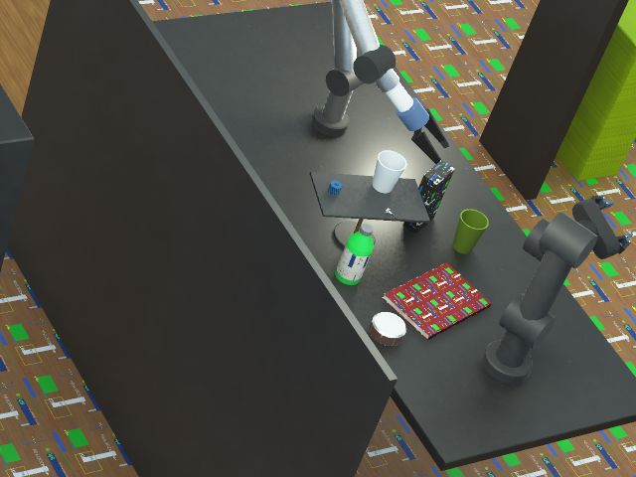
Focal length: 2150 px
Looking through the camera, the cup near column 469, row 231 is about 17 feet away.
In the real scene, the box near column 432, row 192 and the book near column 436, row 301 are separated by 1 foot, point to point.
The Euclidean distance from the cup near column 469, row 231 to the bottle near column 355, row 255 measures 1 foot.
